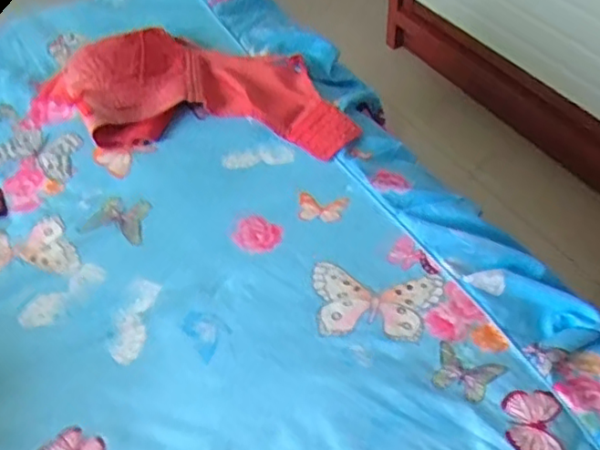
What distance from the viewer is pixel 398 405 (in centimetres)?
51.8

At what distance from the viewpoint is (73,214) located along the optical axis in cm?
69.9

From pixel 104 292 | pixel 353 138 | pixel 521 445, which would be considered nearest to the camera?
pixel 521 445

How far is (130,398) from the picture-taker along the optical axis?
54.8 cm

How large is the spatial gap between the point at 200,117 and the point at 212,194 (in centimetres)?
14.2

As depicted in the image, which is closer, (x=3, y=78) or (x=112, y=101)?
(x=112, y=101)

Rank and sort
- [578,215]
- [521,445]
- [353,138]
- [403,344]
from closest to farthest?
[521,445] < [403,344] < [353,138] < [578,215]

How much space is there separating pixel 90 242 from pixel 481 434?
0.44 meters

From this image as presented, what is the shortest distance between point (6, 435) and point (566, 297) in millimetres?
522

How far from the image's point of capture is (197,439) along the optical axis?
20.27 inches

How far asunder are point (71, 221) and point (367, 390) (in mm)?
381

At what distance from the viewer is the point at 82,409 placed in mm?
546

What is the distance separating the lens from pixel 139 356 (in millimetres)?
576

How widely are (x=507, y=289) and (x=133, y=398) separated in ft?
1.18

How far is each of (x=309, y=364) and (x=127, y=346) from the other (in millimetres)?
175

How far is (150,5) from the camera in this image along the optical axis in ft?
3.16

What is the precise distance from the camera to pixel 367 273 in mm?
623

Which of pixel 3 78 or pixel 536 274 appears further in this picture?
pixel 3 78

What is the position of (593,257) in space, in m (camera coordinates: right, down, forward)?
(0.609, 0.067, 1.286)

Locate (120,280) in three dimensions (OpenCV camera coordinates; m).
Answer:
(-0.184, 0.057, 0.636)

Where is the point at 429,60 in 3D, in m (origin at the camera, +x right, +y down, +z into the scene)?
(0.362, -0.461, 1.734)

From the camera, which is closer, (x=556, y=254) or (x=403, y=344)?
(x=403, y=344)

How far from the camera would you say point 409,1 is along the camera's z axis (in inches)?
67.22
